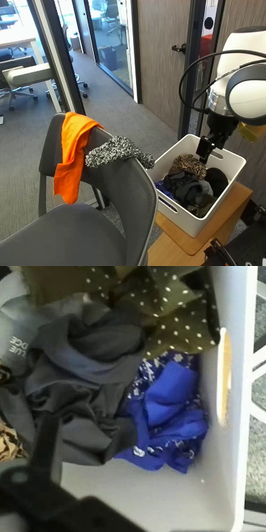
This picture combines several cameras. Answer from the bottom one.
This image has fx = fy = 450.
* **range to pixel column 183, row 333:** 42.1cm
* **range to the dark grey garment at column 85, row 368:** 38.3cm
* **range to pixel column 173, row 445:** 50.0cm
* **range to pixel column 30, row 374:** 39.6cm
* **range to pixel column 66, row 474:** 54.4cm
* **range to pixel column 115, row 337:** 40.0cm
